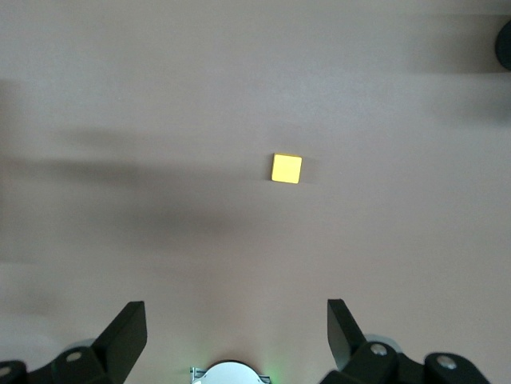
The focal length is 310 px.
(1) Measure the width of the yellow block from the image. Use centimetres.
Solution: 5.0
(2) Estimate how far from the lens the yellow block is. Use centimetres.
Solution: 56.9
